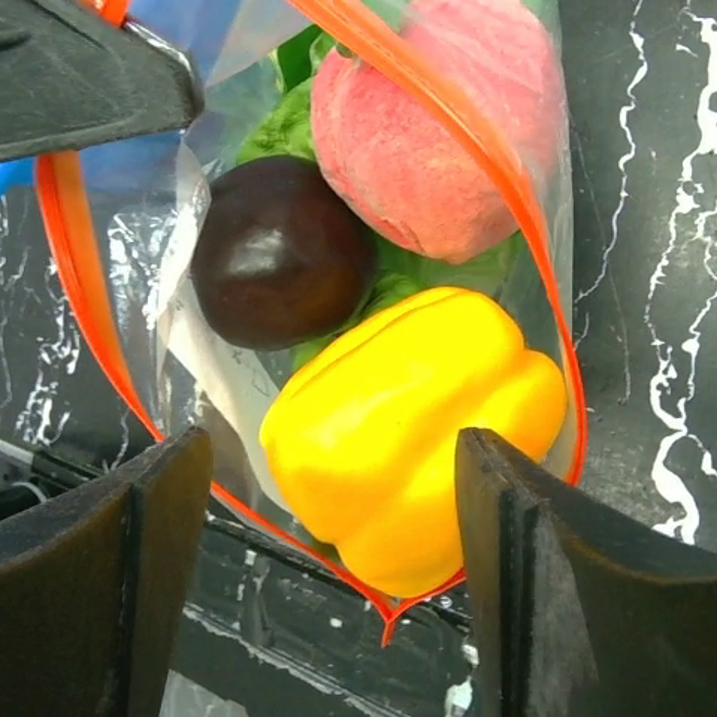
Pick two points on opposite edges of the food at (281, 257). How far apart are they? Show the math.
True size ≈ 5.9 cm
Opposite edges: (248, 164), (310, 338)
Apparent size = √((310 - 248)² + (338 - 164)²) = 185 px
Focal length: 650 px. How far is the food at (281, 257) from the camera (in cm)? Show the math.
Depth = focal length × true size / apparent size = 650 × 5.9 / 185 = 20.7 cm
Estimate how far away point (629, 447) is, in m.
0.33
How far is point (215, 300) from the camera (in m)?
0.20
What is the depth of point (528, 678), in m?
0.10
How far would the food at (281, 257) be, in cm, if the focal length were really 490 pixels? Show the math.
Depth = focal length × true size / apparent size = 490 × 5.9 / 185 = 15.6 cm
